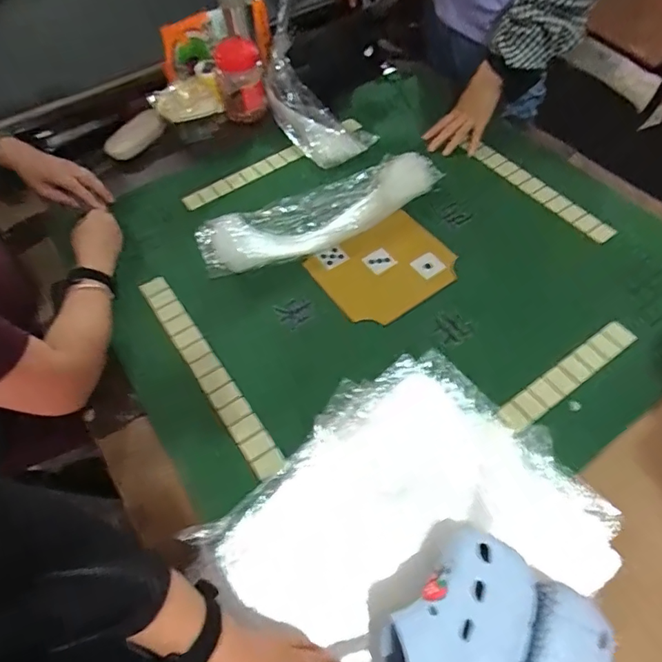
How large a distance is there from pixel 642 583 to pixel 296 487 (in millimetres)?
399

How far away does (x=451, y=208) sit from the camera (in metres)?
0.854

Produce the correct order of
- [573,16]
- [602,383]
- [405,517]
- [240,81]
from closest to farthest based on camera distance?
[405,517], [602,383], [573,16], [240,81]

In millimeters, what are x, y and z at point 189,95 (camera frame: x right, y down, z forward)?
(-274, -458, 962)

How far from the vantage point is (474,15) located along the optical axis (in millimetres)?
920

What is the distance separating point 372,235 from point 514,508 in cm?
46.8

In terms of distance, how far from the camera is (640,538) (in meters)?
0.572

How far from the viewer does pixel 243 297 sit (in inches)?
32.33

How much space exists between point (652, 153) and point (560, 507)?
4.024 feet

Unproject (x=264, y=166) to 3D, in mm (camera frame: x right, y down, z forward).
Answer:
(-127, -315, 946)

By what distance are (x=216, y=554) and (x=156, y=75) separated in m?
0.864

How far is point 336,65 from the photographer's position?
1.103m

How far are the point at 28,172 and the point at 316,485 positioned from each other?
677 mm

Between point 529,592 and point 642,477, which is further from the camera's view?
point 642,477

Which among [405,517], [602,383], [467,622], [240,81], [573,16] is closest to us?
[467,622]

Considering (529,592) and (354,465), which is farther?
(354,465)

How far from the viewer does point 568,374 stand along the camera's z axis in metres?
0.684

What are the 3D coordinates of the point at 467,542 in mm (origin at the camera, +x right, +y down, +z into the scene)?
(141, 217, 508)

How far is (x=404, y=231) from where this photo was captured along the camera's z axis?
82.3 centimetres

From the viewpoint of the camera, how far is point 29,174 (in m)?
0.802

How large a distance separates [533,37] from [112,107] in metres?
0.755

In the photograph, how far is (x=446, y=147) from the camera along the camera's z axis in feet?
3.084

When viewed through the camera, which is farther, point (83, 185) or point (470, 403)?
point (83, 185)
